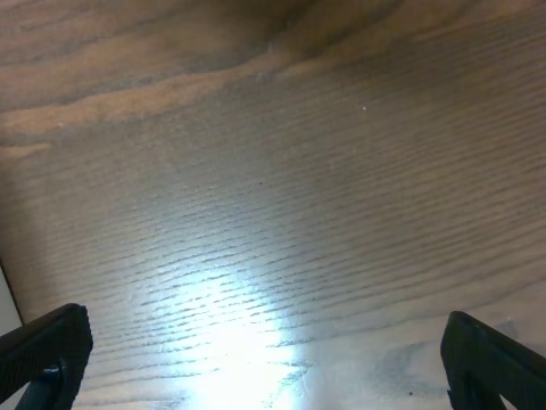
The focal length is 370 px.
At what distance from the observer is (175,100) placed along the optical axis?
208 mm

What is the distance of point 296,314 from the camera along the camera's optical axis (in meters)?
0.235

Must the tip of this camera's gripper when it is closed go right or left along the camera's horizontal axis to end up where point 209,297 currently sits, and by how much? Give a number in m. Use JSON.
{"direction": "left", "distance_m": 0.037}

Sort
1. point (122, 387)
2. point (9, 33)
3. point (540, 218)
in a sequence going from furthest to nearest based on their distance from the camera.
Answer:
1. point (122, 387)
2. point (540, 218)
3. point (9, 33)

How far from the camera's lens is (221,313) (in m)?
0.235

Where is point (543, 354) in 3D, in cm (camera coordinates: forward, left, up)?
(24.2, -17.4, -9.6)

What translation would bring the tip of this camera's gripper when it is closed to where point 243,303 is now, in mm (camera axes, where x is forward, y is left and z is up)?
(138, 15, -28)

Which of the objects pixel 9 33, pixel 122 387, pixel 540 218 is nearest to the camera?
pixel 9 33

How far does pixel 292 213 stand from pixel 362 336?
9.3 cm

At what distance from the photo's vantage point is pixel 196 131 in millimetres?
212

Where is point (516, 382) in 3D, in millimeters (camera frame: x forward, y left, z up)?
(69, -45, -33)

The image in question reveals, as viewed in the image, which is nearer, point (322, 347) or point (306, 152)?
point (306, 152)

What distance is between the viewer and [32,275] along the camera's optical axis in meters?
0.229

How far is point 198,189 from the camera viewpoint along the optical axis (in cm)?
21.9

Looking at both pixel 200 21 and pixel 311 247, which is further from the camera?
pixel 311 247

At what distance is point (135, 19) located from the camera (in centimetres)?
19.9

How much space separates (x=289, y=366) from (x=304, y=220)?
3.89 inches

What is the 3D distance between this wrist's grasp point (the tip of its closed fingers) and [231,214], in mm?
132

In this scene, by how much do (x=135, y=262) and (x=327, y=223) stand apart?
4.74 inches

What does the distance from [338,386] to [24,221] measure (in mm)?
227

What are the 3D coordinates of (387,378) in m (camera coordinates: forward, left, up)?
(0.245, -0.075, -0.114)

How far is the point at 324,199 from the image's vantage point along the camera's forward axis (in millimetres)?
220

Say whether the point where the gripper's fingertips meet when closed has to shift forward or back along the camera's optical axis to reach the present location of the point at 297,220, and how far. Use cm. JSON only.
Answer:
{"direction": "forward", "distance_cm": 12.8}

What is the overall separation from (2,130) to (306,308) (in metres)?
0.212

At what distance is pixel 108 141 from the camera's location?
0.212 metres

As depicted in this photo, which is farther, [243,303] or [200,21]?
[243,303]

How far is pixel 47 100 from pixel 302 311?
0.649 feet
